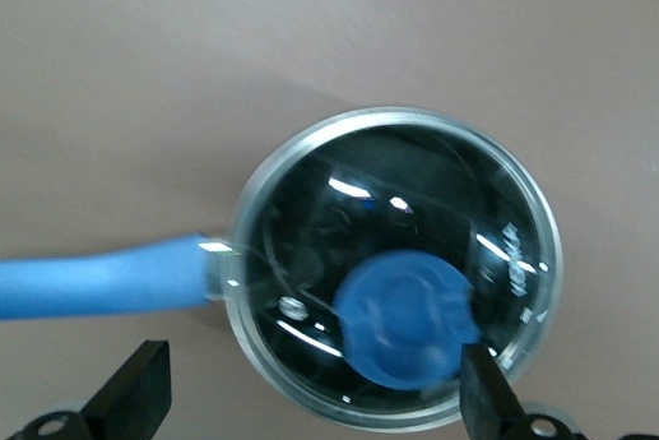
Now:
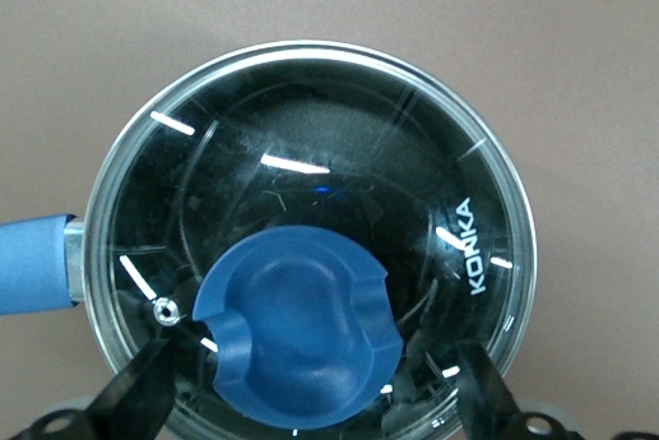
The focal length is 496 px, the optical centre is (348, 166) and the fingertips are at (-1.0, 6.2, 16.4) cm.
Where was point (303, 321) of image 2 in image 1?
[406, 316]
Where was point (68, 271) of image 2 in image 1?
[205, 277]
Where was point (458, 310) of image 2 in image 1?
[505, 304]
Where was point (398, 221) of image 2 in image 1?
[463, 241]
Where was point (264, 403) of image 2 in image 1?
[384, 373]
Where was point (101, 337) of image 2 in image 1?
[240, 328]
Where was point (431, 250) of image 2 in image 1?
[485, 261]
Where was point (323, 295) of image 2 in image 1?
[421, 298]
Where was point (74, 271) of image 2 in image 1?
[212, 277]
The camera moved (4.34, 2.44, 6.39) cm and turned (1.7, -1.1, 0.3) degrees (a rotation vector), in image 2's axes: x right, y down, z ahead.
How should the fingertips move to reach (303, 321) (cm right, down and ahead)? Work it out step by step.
Same point in image 1: (406, 316)
Lens distortion: small
With the camera's turn undone = (406, 316) rotated by (-1.7, 1.1, -0.3) degrees = (417, 332)
Shift in x = 417 - 303 = 114 px
Pixels from centre = 417 - 348 = 69 px
Depth = (focal length * move right - pixels from centre * move ahead) / shift = (496 * 4.34 - 69 * 6.39) / 114 = (2152.64 - 440.91) / 114 = 1711.73 / 114 = 15.0 cm
Right of the camera = (x - centre x) * depth / focal length = (303 - 348) * 15.0 / 496 = -1.4 cm
Down from the camera = (y - centre y) * depth / focal length = (321 - 166) * 15.0 / 496 = 4.7 cm
Offset = (right, down, depth) - fingertips = (-1.4, 4.7, 15.0) - (-1.0, 6.2, 16.4) = (-0.4, -1.5, -1.4) cm
Is that point where the fingertips would close? maybe
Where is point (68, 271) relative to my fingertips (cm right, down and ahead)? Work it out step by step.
Same point in image 1: (205, 277)
Lens distortion: small
With the camera's turn undone = (205, 277) rotated by (-1.7, 1.1, -0.3) degrees = (215, 293)
Shift in x = 215 - 68 = 147 px
Pixels from centre = 215 - 348 = -133 px
Depth = (focal length * move right - pixels from centre * move ahead) / shift = (496 * 4.34 - (-133) * 6.39) / 147 = (2152.64 - (-849.87)) / 147 = 3002.51 / 147 = 20.4 cm
Right of the camera = (x - centre x) * depth / focal length = (68 - 348) * 20.4 / 496 = -11.5 cm
Down from the camera = (y - centre y) * depth / focal length = (271 - 166) * 20.4 / 496 = 4.3 cm
Offset = (right, down, depth) - fingertips = (-11.5, 4.3, 20.4) - (-1.0, 6.2, 16.4) = (-10.5, -1.9, 4.0) cm
Is that point where the fingertips would close? no
